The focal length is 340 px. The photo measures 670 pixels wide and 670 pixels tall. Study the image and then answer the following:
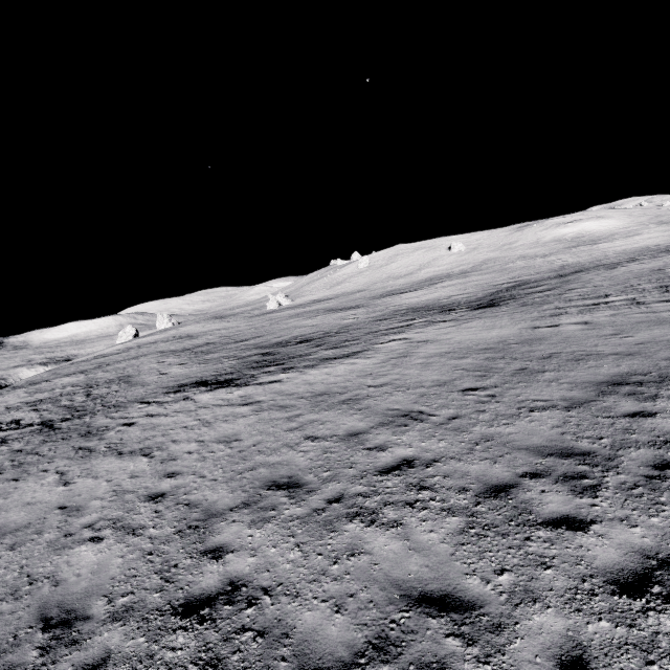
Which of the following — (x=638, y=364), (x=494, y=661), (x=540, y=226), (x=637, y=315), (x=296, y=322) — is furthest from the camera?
(x=540, y=226)

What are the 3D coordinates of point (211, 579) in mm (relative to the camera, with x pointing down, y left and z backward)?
(3962, 1994, -5430)

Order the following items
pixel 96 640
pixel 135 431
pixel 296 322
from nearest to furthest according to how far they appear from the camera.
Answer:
pixel 96 640
pixel 135 431
pixel 296 322

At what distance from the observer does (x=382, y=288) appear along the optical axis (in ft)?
206

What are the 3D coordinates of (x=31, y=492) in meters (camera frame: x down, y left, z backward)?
(4.74, 9.11, -10.07)

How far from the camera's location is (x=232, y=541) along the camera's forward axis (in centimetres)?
619

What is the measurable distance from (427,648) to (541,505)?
9.79 ft

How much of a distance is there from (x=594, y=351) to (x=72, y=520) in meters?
16.2

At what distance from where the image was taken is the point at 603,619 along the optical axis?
147 inches

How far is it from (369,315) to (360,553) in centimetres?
3019

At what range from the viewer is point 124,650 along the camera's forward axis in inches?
179

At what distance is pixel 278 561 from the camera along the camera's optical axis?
5500mm

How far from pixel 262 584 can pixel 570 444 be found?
6400 mm

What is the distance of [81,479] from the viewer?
33.6 feet

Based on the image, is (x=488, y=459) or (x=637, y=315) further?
(x=637, y=315)

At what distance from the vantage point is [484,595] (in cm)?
427

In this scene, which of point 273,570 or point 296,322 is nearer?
point 273,570

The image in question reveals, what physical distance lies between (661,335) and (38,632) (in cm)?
1790

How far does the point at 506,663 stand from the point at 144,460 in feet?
35.0

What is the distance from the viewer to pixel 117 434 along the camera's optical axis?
1377cm

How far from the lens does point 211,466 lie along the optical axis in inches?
366

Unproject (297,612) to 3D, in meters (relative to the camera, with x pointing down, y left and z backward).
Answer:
(3.78, 0.51, -4.56)

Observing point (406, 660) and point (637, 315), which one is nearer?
point (406, 660)
